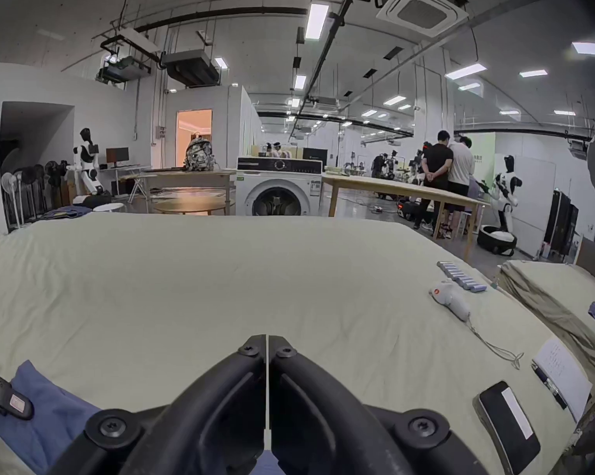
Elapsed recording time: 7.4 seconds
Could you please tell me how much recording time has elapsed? The elapsed recording time is 7.4 seconds.
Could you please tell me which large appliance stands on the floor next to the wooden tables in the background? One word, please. Washer
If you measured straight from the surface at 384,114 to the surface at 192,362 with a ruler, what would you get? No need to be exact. About 9.9 m.
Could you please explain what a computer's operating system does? An operating system manages the computer's hardware and lets other programs run on it.
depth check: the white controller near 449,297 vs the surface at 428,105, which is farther The surface at 428,105, I'd say.
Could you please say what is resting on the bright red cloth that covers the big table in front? The cloth is pale green, not red.
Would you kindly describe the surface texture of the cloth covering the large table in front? Plain with slight wrinkles
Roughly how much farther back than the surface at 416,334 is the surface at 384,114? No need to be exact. Close to 7.4 m.
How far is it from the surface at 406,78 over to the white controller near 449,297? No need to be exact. Around 8.6 m, point to point.
